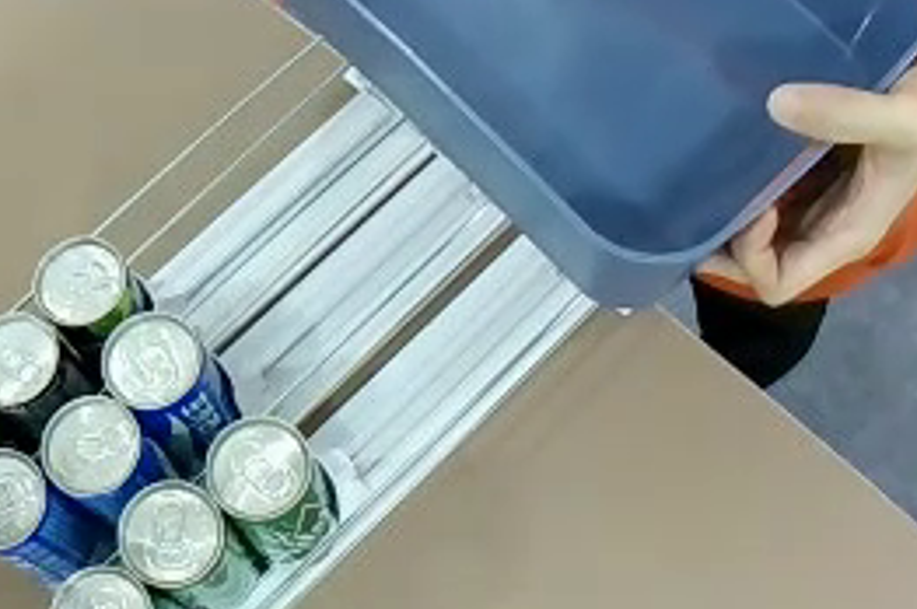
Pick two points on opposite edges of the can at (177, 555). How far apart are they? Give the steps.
Real size ~ 4.9 cm
Opposite edges: (143, 580), (226, 522)
Apparent size = sqrt((226 - 143)**2 + (580 - 522)**2) = 101 px
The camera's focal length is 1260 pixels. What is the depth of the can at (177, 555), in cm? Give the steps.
Depth = focal length * real size / apparent size = 1260 * 4.9 / 101 = 61.1 cm
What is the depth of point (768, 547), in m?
0.690
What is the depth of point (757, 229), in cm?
50.9
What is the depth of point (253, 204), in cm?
80.0
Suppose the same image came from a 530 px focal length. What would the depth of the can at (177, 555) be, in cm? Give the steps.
Depth = focal length * real size / apparent size = 530 * 4.9 / 101 = 25.7 cm
